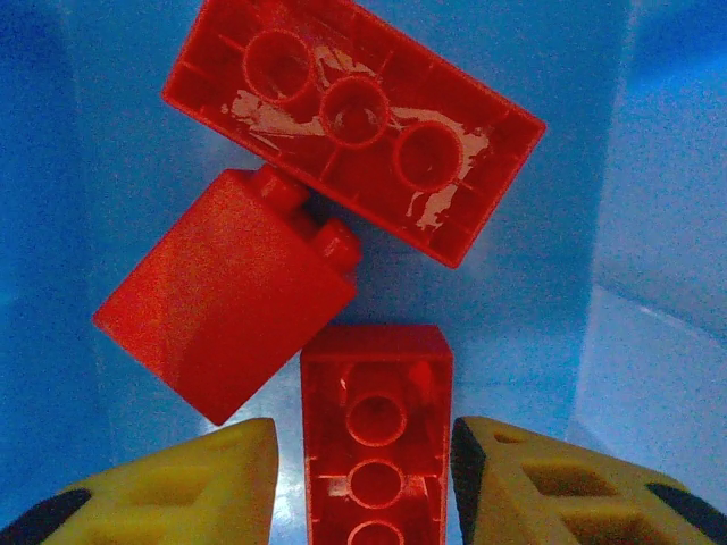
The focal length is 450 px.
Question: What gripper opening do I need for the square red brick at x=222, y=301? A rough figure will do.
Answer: Roughly 4 cm.

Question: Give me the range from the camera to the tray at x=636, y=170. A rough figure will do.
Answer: Its depth is about 10 cm.

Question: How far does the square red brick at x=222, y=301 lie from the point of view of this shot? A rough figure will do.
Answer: About 8 cm from the camera.

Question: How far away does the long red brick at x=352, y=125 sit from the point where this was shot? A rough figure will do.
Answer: Roughly 9 cm.

